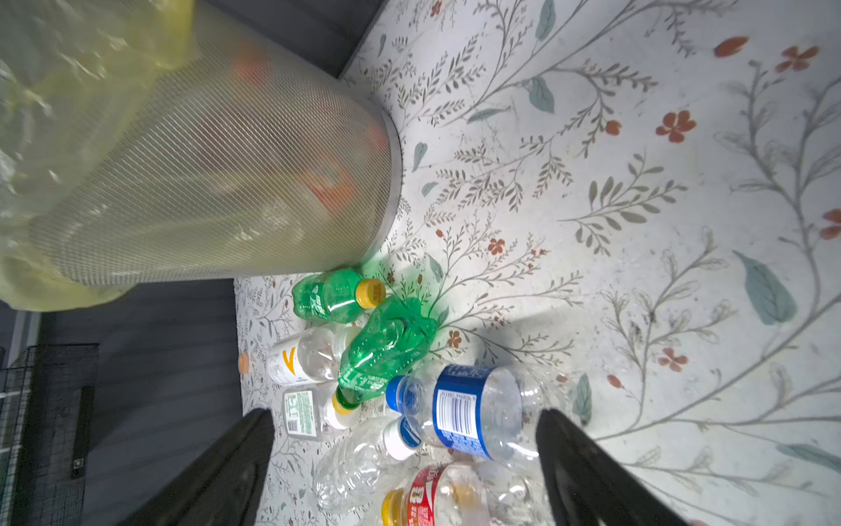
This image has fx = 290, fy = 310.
Input: Is the gripper's fingertip position past the blue-capped bottle seen at column 471, row 408 after moving 0.05 m forward? Return JSON.
Output: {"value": false}
Input: Thinking about the green bottle seen at column 334, row 296, would the blue-capped bottle seen at column 471, row 408 need to go farther away from the camera or closer to the camera to end up in the same spot? Return JSON.
Output: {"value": "farther"}
Input: To reach the blue-capped bottle seen at column 471, row 408, does the green bottle seen at column 334, row 296 need to go left or right, judging by the image? Return JSON.
Output: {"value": "right"}
